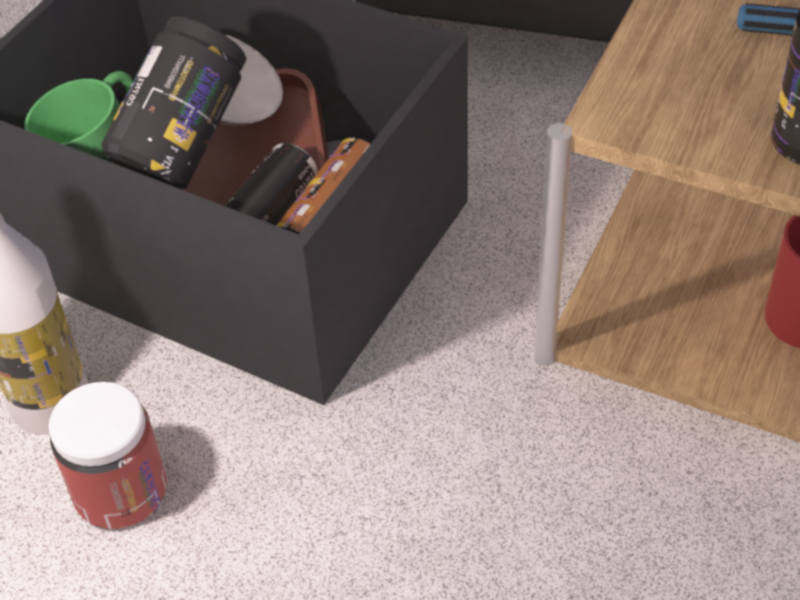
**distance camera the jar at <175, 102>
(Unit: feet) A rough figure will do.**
4 feet

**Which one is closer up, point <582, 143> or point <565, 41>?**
Point <582, 143>

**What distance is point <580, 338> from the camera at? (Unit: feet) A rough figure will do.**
4 feet

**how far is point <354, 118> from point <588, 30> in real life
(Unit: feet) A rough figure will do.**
1 foot

